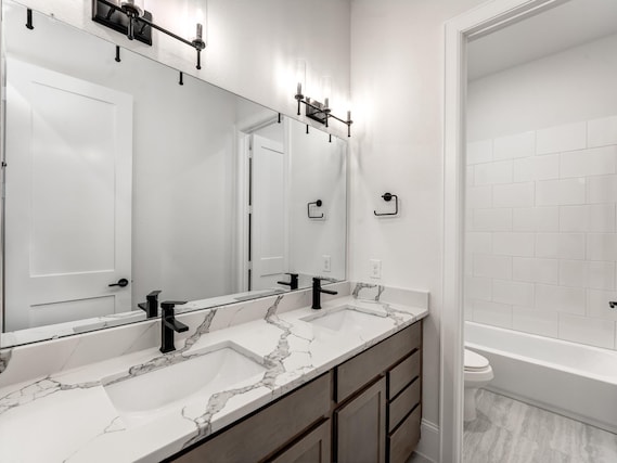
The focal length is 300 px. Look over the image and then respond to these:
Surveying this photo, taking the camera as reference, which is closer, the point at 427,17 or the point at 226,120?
the point at 226,120

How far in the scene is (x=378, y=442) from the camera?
1283 millimetres

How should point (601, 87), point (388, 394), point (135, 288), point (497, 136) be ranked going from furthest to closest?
point (497, 136), point (601, 87), point (388, 394), point (135, 288)

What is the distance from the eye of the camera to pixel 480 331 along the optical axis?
2763 millimetres

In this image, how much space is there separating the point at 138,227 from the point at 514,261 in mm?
2873

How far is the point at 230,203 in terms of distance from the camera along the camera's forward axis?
1.37 m

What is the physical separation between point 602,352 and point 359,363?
2.21 meters

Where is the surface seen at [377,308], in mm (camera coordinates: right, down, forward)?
(378, 422, 1657)

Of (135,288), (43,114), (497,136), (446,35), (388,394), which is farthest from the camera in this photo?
(497,136)

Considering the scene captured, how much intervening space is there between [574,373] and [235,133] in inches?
101

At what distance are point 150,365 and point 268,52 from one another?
4.84 ft

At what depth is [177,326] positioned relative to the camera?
96 cm

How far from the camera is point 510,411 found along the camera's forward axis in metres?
2.11

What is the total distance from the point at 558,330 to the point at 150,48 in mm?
3231

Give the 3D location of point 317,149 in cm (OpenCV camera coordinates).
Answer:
(5, -50, 184)

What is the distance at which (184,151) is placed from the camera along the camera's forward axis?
1.22m

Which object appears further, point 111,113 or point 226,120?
point 226,120

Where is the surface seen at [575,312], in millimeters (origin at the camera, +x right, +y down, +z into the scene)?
(2046, 626, 2350)

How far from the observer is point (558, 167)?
2.44 m

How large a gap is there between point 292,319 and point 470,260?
2204mm

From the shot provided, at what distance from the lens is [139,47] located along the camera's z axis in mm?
1084

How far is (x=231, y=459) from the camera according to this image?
71cm

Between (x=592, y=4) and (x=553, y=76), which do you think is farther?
(x=553, y=76)
